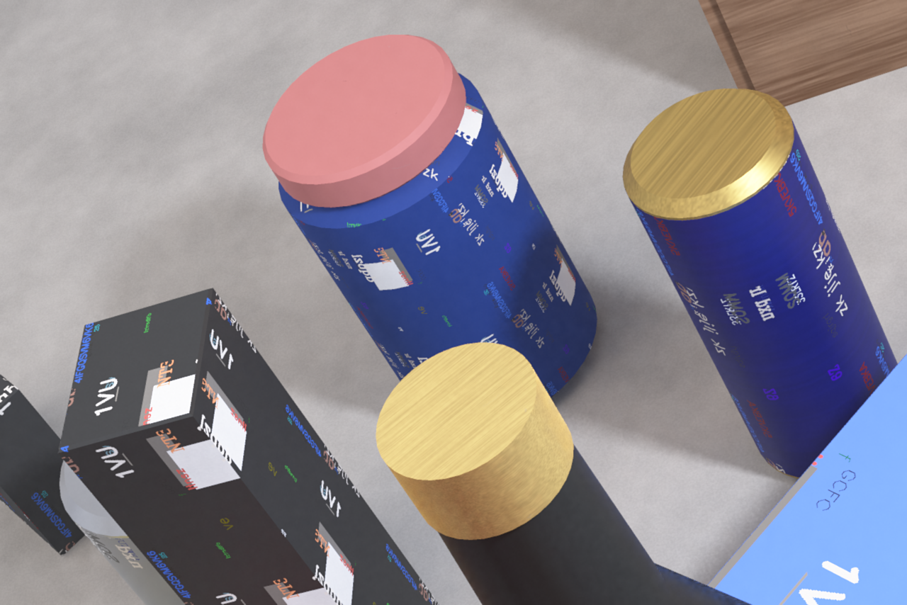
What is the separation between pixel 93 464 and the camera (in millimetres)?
590

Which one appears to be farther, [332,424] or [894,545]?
[332,424]

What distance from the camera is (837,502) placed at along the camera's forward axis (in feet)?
2.078

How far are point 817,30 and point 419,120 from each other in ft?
0.617

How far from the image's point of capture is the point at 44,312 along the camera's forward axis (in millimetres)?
979

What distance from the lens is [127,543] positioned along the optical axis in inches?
27.67

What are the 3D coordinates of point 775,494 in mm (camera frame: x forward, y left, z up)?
(745, -106, -63)

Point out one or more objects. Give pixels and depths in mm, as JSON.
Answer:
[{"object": "can", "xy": [759, 268], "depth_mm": 668}]

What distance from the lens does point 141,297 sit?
95.8 centimetres

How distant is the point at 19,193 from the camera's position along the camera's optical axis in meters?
1.050

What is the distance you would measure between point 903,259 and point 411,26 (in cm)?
30.0

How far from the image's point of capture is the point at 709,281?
26.55 inches

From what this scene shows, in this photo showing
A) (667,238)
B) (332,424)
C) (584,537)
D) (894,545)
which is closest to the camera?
(584,537)

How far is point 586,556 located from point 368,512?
274 millimetres

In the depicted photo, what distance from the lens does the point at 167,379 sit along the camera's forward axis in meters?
0.588

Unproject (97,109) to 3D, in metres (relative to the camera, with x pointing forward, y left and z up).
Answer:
(1.071, 0.168, 0.091)

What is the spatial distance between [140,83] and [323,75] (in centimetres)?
31.4

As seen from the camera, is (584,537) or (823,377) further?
(823,377)
